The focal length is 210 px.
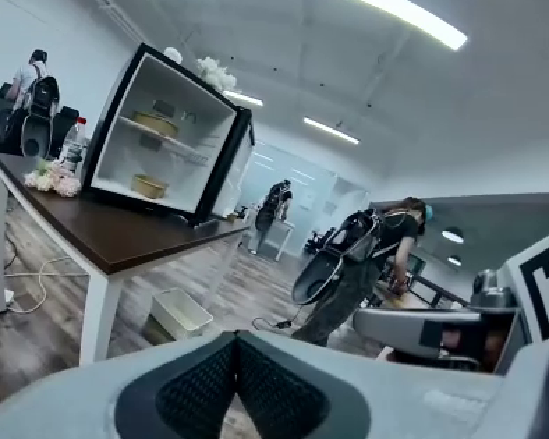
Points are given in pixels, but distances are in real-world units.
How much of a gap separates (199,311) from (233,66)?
528.0cm

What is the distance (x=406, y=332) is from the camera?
133 mm

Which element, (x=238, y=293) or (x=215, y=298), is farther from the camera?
(x=238, y=293)

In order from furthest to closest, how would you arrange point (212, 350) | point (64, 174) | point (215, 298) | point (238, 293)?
point (238, 293) > point (215, 298) > point (64, 174) > point (212, 350)

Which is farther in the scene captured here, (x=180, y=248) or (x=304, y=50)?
(x=304, y=50)

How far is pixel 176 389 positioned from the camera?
56 mm

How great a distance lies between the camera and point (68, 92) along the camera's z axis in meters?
1.881

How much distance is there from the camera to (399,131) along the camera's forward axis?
4.400 m

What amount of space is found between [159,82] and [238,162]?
483 mm

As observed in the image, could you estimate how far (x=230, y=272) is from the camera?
2.512m

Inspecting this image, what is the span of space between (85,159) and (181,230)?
40.1cm

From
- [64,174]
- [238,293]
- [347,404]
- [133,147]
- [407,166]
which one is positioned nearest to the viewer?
[347,404]

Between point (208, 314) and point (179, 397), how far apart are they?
1.383 m

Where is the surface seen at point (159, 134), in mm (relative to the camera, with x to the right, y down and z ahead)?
(-363, -282, 592)

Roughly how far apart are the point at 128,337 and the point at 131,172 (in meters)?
0.897

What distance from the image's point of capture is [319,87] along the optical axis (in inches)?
163.54

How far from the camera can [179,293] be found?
1.350 metres

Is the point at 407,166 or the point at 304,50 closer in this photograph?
the point at 304,50

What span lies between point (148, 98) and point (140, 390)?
908mm

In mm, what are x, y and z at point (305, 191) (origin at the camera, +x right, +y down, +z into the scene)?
(774, -685, 5199)

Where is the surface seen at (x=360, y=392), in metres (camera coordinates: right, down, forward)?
(0.029, 0.053, 0.054)

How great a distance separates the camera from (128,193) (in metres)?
0.569

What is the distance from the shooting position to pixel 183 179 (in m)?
0.841
